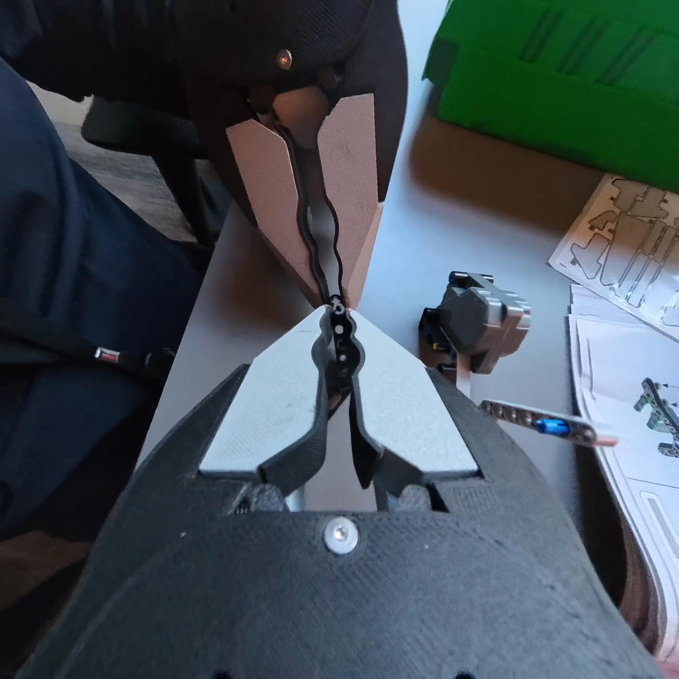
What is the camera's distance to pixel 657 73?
155mm

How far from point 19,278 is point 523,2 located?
31.9cm

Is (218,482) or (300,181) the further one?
(300,181)

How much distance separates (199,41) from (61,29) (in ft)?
0.645

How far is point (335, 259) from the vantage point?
0.194m

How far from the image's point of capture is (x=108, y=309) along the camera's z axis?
21.3 centimetres

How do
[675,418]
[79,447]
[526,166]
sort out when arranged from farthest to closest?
[526,166] → [79,447] → [675,418]

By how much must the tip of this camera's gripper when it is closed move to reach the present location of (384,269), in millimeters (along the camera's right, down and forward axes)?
(31, -33, 40)

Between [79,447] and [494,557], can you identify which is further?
[79,447]

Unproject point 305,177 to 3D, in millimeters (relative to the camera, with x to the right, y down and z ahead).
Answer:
(-25, -121, 214)

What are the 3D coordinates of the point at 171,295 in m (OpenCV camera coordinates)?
(-0.160, -0.041, 0.270)

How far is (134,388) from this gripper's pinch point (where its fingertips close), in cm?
18.1

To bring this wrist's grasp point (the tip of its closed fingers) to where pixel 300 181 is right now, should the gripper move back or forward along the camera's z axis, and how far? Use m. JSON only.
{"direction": "back", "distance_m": 0.019}

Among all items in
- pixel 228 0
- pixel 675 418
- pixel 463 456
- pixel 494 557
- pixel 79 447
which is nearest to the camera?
pixel 494 557

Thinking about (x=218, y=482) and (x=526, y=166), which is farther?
(x=526, y=166)

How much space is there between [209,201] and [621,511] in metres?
1.213

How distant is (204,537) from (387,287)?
16.6cm

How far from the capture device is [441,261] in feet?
0.641

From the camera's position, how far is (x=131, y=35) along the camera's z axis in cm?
20.3

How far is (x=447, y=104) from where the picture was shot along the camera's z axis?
0.686 ft

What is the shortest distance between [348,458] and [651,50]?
26.9 centimetres

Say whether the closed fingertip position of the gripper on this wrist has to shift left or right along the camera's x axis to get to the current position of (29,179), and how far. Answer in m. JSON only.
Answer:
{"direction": "left", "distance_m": 0.191}

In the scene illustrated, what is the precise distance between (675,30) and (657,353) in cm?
16.9

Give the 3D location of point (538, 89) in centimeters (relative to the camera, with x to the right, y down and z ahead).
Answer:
(12.6, -15.9, 18.1)

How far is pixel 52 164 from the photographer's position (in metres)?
0.194

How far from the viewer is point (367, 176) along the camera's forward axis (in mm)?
126

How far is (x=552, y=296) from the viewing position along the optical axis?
7.48 inches
